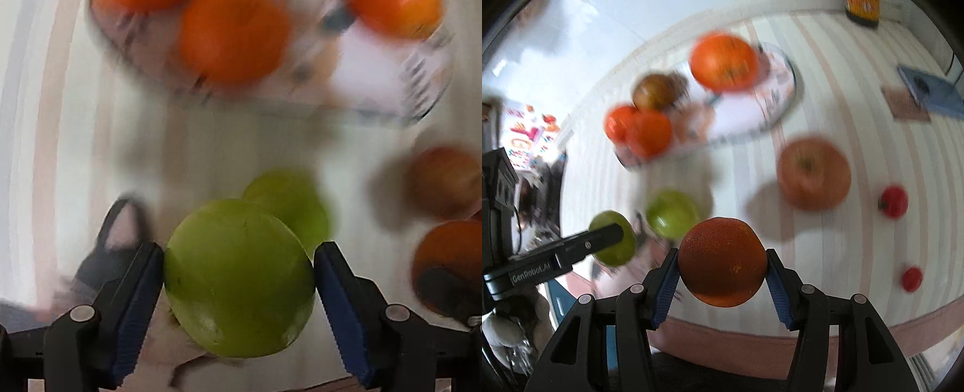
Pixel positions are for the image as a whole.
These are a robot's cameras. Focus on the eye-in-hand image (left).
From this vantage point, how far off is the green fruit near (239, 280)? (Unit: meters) 0.103 m
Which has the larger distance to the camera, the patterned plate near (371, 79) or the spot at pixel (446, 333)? the patterned plate near (371, 79)
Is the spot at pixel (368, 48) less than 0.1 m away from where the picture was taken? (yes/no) no
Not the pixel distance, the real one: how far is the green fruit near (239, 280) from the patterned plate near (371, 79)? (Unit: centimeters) 20.0 cm
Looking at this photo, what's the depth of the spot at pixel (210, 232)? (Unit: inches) 4.3 in
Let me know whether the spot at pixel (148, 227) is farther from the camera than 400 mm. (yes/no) no
